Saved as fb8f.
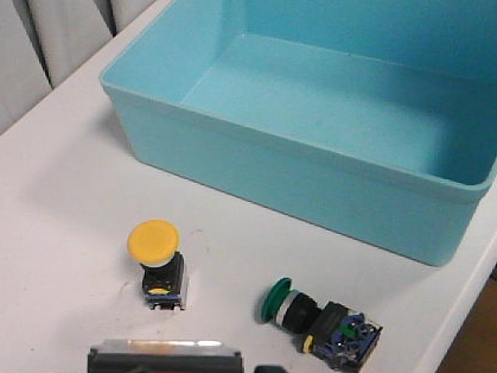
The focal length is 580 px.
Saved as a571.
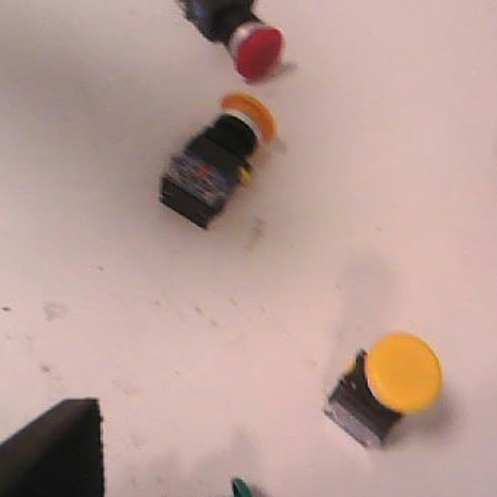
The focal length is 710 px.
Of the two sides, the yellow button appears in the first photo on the left.
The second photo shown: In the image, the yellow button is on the right.
